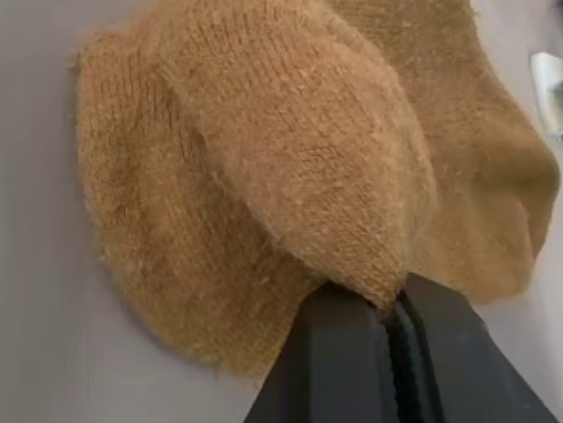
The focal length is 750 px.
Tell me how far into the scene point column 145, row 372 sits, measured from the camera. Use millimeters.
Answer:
118 mm
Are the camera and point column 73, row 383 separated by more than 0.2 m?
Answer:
no
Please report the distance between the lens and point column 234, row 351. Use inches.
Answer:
4.6 in
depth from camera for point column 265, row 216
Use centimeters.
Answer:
9.4 cm
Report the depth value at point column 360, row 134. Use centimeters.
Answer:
9.1 cm
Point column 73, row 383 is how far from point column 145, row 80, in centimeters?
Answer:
4.5 cm
